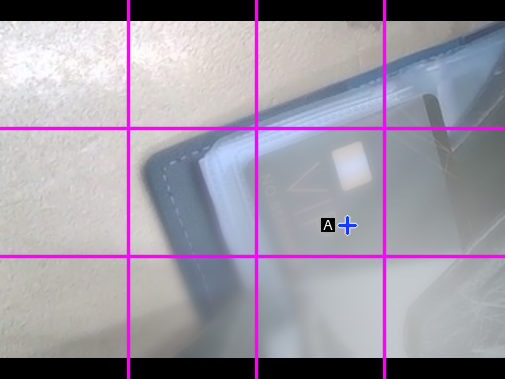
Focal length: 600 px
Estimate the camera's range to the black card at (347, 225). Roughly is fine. 0.15 m
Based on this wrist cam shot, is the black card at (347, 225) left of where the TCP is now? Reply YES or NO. NO
